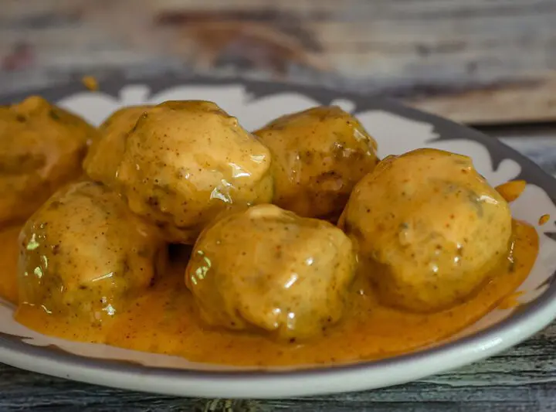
Input: Do you know how wide the meatball at (427,229) is?
1) 0.040m
2) 0.009m
3) 0.015m
4) 0.025m
Output: 1) 0.040m
